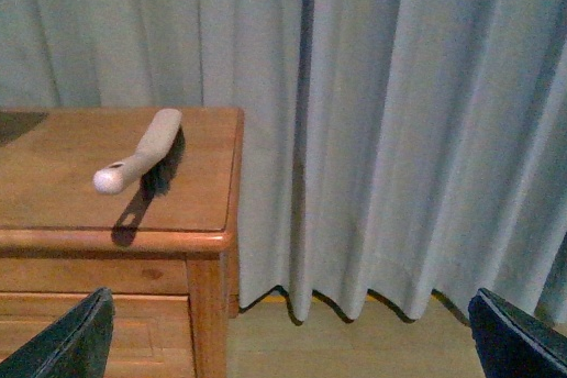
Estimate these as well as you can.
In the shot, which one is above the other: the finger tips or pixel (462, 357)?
the finger tips

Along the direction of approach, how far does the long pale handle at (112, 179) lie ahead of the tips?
around 0.247 metres

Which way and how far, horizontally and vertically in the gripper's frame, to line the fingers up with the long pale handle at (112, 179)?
0.124 metres left, then 0.092 metres down

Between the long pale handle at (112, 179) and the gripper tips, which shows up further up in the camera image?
the long pale handle at (112, 179)

